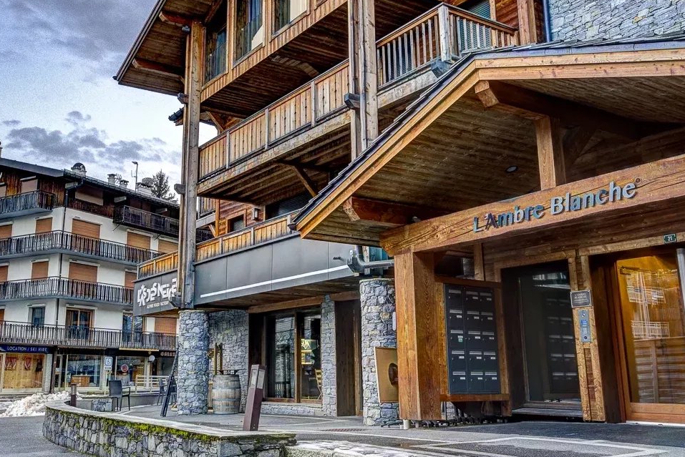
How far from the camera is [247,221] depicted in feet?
70.3

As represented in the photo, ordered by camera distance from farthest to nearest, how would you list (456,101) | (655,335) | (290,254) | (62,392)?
1. (62,392)
2. (290,254)
3. (655,335)
4. (456,101)

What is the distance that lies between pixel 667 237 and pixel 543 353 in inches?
121

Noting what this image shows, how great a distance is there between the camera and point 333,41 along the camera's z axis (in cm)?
1587

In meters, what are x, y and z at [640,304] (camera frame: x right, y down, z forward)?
(4.14, 1.04, 10.62)

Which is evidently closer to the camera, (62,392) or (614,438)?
(614,438)

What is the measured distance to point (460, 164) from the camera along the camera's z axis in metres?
9.84

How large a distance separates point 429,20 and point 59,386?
35.5 metres

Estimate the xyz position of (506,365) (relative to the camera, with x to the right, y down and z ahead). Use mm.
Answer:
(2433, 2036, 11276)

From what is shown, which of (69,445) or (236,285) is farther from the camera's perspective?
(236,285)

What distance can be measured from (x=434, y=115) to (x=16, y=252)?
38.4 meters

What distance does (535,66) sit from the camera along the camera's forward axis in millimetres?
7599

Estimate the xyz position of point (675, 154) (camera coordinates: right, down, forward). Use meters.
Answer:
(4.49, -1.03, 10.25)

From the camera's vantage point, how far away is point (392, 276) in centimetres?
1286

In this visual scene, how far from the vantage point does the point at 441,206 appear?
10841mm

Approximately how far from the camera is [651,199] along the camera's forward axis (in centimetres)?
753

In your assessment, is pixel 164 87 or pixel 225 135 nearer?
pixel 225 135

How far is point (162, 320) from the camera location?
156ft

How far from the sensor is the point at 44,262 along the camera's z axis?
135 ft

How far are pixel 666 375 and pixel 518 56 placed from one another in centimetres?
519

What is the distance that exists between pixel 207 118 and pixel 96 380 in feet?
90.4

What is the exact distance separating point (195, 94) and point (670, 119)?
1343 centimetres

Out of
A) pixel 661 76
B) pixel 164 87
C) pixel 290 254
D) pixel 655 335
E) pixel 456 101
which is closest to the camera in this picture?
pixel 661 76
